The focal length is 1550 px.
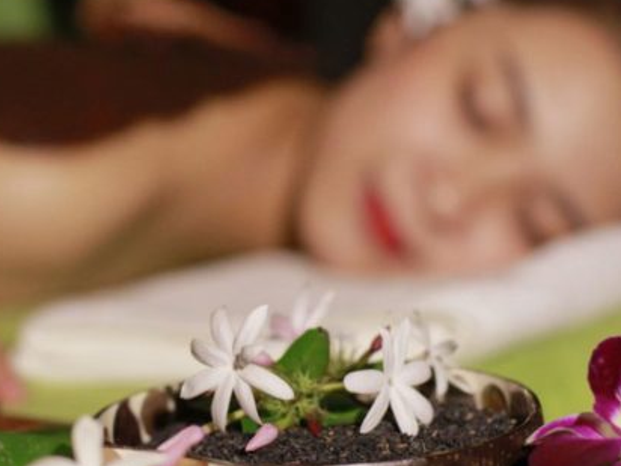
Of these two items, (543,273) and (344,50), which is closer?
(543,273)

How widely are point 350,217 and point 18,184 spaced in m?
0.44

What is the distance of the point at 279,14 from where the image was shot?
378 cm

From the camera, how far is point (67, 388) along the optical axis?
1.35m

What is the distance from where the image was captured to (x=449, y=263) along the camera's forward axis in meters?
1.81

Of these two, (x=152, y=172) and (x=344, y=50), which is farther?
(x=344, y=50)

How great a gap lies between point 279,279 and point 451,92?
313 mm

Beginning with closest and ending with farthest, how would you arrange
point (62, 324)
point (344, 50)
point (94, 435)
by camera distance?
point (94, 435) → point (62, 324) → point (344, 50)

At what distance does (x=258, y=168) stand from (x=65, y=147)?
1.35ft

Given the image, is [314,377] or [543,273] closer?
[314,377]

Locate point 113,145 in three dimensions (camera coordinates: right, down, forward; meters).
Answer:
(-0.21, -0.09, 1.64)

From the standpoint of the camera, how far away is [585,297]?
170cm

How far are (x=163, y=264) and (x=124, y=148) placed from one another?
0.30 meters

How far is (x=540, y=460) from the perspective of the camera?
0.64 meters

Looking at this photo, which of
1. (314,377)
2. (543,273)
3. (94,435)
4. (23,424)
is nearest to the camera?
(94,435)

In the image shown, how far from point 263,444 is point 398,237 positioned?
1.13 meters

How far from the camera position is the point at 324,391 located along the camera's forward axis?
2.35 ft

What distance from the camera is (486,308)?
4.97ft

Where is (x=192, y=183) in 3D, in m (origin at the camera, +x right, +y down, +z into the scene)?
(-0.14, -0.06, 1.83)

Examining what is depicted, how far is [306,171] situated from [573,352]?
1.96 ft

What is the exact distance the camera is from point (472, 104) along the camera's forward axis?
183 centimetres

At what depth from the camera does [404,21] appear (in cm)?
217

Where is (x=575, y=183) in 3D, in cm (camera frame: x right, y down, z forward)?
(31, -6, 187)
